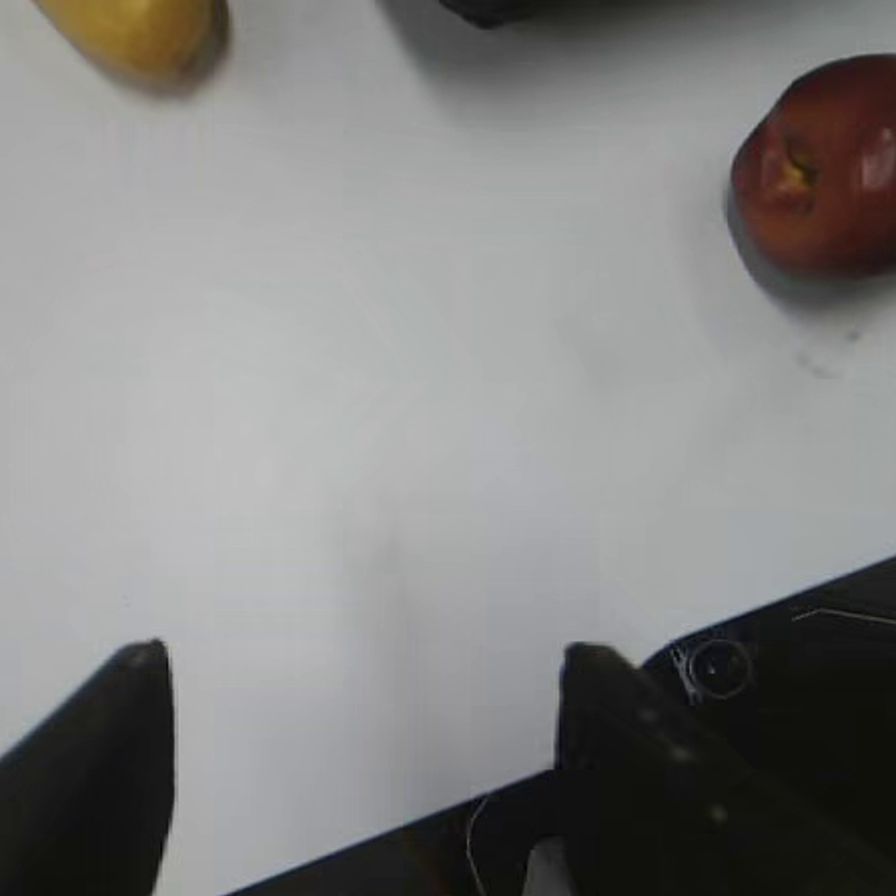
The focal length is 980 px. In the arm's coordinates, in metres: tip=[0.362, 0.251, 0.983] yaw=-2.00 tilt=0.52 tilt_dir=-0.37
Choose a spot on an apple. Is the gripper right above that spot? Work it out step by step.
Apple: pixel (860, 159)
Where the gripper would land: (373, 646)
Error right in the picture ≈ 0.144 m
Error up in the picture ≈ 0.147 m
Picture right, in the arm's axes = (cos(yaw), sin(yaw)) = (cos(-2.00), sin(-2.00)) = (-0.416, -0.909)
Picture up, in the arm's axes = (-sin(yaw), cos(yaw)) = (0.909, -0.416)
Move = error right · picture right + error up · picture up = 0.144 · (-0.416, -0.909) + 0.147 · (0.909, -0.416) = (0.074, -0.192) m
Goal = tip + move = (0.362, 0.251) + (0.074, -0.192) = (0.436, 0.059) m
Length of the move = √(0.074² + (-0.192)²) = 0.206 m
Lined up (within 0.02 m)? 0.206 ≥ 0.02, so no
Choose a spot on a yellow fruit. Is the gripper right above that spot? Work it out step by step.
Yellow fruit: pixel (139, 31)
Where the gripper would land: (373, 646)
Error right in the picture ≈ -0.084 m
Error up in the picture ≈ 0.212 m
Picture right, in the arm's axes = (cos(yaw), sin(yaw)) = (cos(-2.00), sin(-2.00)) = (-0.416, -0.909)
Picture up, in the arm's axes = (-sin(yaw), cos(yaw)) = (0.909, -0.416)
Move = error right · picture right + error up · picture up = -0.084 · (-0.416, -0.909) + 0.212 · (0.909, -0.416) = (0.228, -0.012) m
Goal = tip + move = (0.362, 0.251) + (0.228, -0.012) = (0.590, 0.239) m
Length of the move = √(0.228² + (-0.012)²) = 0.228 m
Lined up (within 0.02 m)? 0.228 ≥ 0.02, so no
